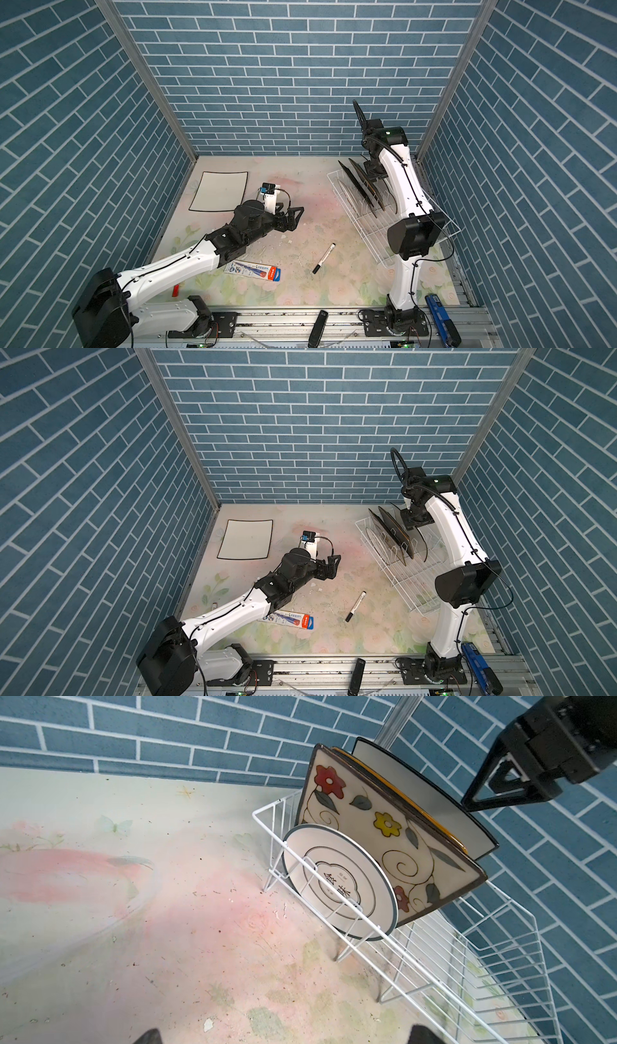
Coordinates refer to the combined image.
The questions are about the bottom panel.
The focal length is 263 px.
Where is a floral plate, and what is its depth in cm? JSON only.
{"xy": [387, 833], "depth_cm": 30.2}
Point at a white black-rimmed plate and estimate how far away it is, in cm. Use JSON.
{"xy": [418, 792], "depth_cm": 33.1}
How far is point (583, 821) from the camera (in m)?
0.44
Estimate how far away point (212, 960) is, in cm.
32.3
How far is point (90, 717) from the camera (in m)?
0.39
